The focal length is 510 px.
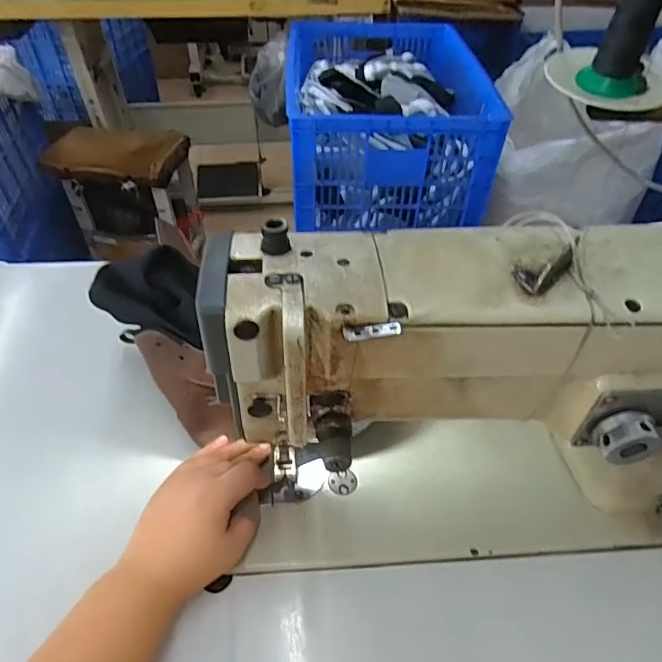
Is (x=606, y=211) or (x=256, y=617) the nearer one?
(x=256, y=617)

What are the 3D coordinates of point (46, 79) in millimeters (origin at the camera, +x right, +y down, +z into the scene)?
(-1079, -954, 1941)

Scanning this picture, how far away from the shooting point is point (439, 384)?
0.328 m

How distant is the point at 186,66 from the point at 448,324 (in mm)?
2560

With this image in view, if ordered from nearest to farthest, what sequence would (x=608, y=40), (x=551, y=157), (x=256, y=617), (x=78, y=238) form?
(x=256, y=617)
(x=608, y=40)
(x=551, y=157)
(x=78, y=238)

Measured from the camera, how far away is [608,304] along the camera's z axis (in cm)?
28.6

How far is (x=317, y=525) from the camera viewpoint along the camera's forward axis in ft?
1.401

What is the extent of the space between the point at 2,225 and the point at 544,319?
4.269ft

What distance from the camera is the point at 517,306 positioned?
0.929ft

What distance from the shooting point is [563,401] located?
13.53 inches

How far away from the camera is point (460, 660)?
370mm

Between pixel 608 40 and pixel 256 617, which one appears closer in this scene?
pixel 256 617

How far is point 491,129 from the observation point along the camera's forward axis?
1.036 m

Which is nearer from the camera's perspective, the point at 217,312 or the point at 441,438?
the point at 217,312

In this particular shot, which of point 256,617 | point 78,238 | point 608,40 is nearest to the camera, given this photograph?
point 256,617

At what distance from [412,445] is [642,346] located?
0.233 metres

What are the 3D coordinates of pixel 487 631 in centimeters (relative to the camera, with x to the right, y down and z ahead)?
(11.6, 22.4, 38.1)

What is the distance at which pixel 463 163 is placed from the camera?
42.70 inches

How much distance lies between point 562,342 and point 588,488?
0.213 meters

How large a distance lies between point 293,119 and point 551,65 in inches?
22.87

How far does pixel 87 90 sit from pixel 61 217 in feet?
1.302

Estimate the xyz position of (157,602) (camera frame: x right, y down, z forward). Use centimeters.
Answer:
(-11.4, 17.8, 33.7)

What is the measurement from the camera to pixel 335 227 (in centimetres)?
118.9
